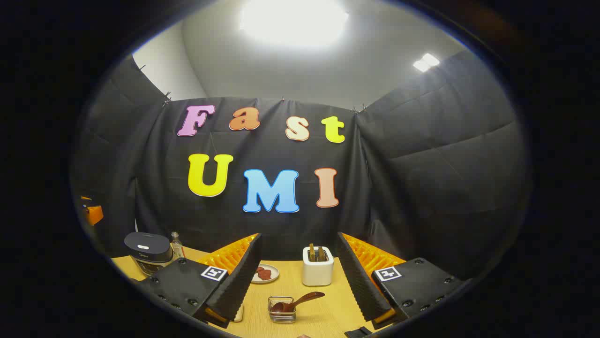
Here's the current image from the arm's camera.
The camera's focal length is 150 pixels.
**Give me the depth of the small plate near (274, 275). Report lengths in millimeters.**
Around 528 mm.

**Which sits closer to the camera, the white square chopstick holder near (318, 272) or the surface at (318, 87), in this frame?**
The white square chopstick holder near (318, 272), I think.

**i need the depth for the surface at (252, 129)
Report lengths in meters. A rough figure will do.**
It's 1.05 m away.

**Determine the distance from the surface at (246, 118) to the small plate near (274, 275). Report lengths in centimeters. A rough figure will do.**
It's about 119 cm.

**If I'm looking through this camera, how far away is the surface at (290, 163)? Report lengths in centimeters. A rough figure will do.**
That's 106 cm.

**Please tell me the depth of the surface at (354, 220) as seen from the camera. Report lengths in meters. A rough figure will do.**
Its depth is about 1.01 m.

